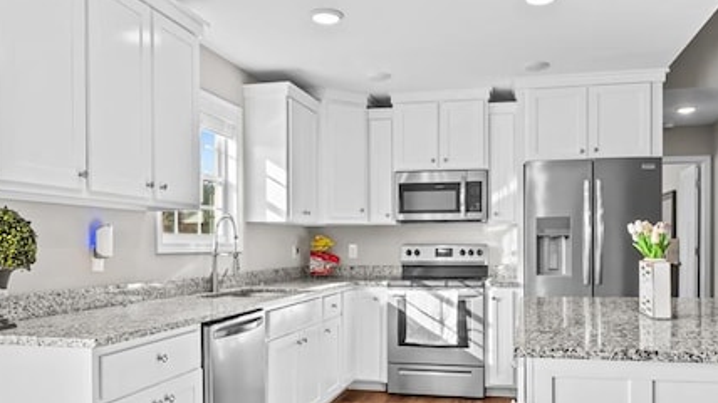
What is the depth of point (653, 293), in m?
2.26
